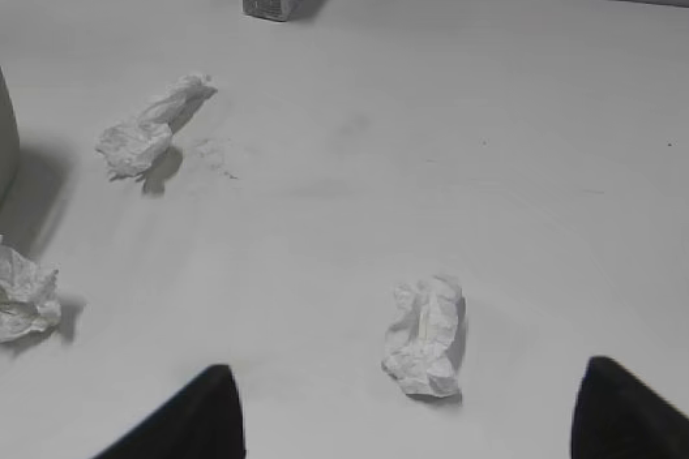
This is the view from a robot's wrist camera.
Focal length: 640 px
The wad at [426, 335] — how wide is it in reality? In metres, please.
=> 0.044m
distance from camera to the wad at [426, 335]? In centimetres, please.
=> 37.4cm
